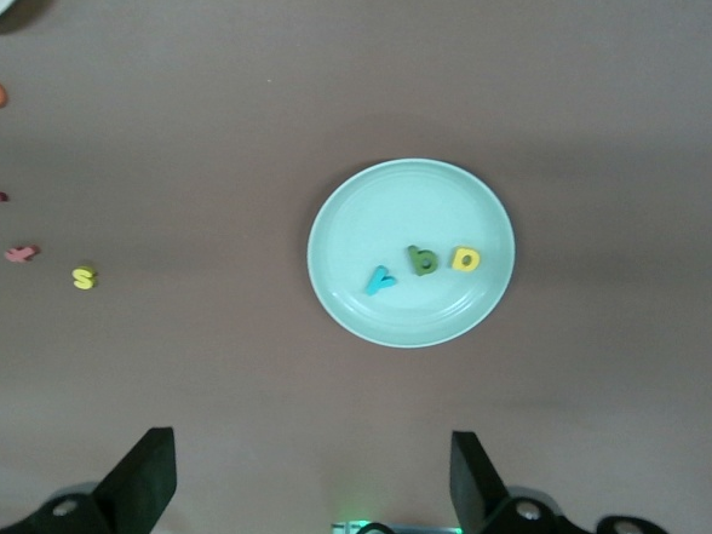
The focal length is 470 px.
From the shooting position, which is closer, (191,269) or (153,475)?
(153,475)

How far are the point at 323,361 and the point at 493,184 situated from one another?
0.874ft

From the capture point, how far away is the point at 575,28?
385 millimetres

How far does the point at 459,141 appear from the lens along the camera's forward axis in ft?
1.40

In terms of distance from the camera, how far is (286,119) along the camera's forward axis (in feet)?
1.41

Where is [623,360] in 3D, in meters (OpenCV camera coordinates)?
(0.291, 0.102, 0.511)

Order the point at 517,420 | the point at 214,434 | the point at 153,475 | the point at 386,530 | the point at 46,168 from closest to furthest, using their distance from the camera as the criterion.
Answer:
1. the point at 153,475
2. the point at 46,168
3. the point at 517,420
4. the point at 214,434
5. the point at 386,530

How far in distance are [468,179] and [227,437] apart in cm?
43.5

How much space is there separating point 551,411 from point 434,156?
1.083 ft

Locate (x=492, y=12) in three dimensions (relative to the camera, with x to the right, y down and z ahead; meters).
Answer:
(0.111, -0.208, 0.384)

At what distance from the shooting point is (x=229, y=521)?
2.164 feet

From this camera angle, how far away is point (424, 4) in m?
0.38

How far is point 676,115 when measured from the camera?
1.339 feet

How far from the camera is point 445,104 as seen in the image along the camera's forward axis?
0.41m

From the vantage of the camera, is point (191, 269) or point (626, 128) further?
point (191, 269)

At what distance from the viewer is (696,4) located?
0.38 metres

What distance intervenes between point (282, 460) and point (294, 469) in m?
0.02

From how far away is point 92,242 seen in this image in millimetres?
491

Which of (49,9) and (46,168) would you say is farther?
(46,168)

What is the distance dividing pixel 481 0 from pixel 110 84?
0.33 metres

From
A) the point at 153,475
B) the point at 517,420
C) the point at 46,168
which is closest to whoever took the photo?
the point at 153,475

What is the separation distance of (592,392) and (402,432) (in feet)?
0.73

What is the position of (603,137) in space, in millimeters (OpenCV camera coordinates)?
(221, -115, 419)
